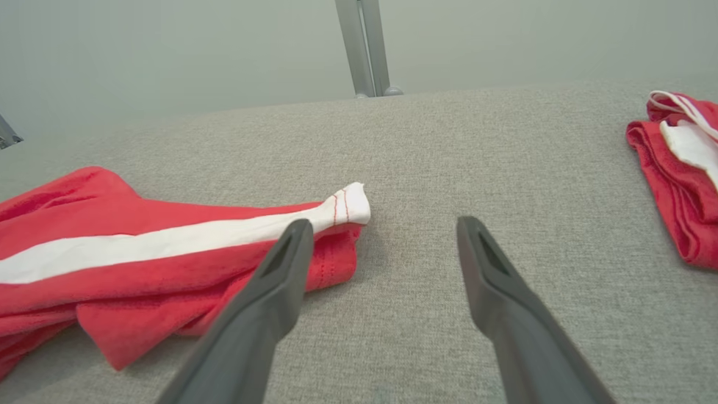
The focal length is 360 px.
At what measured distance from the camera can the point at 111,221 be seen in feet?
0.68

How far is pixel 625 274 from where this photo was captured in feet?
0.56

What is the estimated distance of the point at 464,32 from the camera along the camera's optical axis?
62.6cm

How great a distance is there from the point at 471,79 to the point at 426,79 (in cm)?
8.4

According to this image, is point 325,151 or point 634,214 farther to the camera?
point 325,151

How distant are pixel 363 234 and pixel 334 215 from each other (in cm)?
5.0

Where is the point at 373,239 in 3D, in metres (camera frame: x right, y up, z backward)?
(0.009, -0.023, -0.216)

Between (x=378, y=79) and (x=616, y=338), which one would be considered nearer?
(x=616, y=338)

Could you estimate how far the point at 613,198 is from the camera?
20.7cm

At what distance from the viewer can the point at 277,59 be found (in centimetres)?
71.4

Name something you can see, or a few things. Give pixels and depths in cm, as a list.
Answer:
- leg hem (347, 204): 17.9 cm

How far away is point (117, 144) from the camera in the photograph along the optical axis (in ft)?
1.36

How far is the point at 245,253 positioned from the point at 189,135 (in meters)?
0.28

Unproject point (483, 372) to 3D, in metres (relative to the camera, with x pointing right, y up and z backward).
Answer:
(0.052, -0.072, -0.150)

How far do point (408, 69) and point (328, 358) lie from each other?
627 mm

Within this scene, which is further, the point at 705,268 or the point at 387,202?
the point at 387,202

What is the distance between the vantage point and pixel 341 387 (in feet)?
0.52

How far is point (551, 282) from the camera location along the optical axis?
0.571 feet
